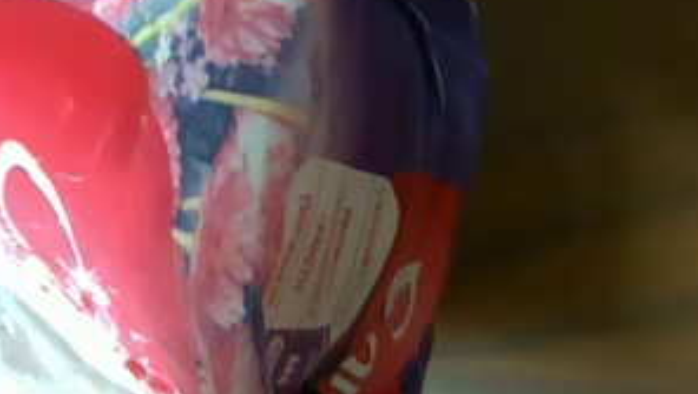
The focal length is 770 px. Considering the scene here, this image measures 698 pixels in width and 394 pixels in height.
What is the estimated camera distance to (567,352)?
0.188 metres

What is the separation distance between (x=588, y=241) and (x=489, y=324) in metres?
0.030

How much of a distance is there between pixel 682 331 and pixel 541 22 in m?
0.076

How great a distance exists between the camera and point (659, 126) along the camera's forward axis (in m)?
0.182

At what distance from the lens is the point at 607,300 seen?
18.5 cm

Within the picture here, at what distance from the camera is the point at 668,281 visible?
0.182 metres

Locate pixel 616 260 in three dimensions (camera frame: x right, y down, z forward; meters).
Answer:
(0.060, 0.014, 0.184)

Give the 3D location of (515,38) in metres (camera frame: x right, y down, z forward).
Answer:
(0.039, -0.038, 0.189)

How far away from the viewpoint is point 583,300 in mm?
187

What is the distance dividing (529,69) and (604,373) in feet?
0.237

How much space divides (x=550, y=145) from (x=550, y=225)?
0.019 meters

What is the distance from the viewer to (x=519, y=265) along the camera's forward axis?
0.624ft

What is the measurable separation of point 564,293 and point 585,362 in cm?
1.6

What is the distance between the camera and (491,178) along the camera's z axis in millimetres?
191

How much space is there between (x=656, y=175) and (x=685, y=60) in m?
0.026

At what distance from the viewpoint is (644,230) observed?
0.599 feet

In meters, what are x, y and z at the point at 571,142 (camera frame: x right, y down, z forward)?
(0.051, -0.013, 0.186)

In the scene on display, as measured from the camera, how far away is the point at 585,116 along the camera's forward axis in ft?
0.608
